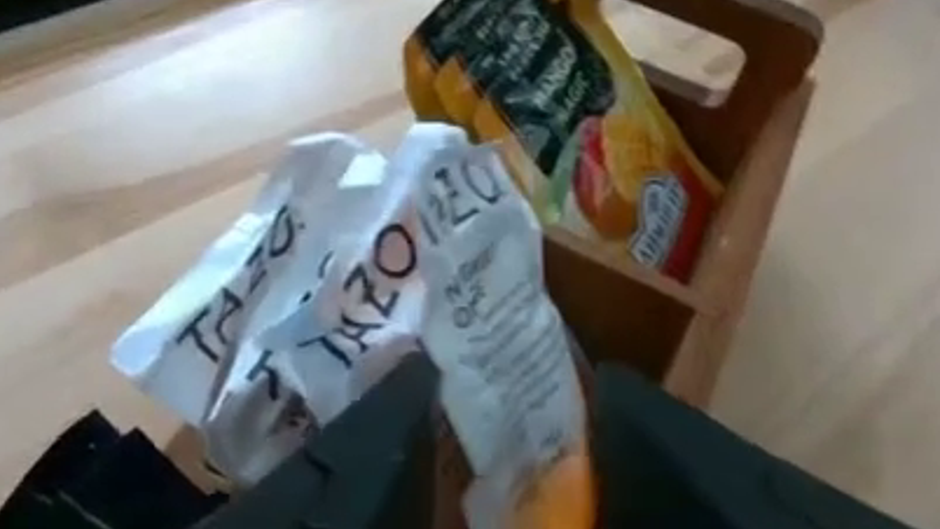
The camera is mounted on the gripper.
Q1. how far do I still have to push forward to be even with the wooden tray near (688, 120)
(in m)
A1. Around 0.117 m forward.

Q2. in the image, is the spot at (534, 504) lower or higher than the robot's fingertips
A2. In the image, the spot at (534, 504) appears lower than the robot's fingertips.

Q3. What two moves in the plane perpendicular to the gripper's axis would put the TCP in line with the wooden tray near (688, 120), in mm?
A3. It's 54 mm right and 21 mm up in the gripper's frame.

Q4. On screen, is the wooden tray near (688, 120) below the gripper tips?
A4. No.

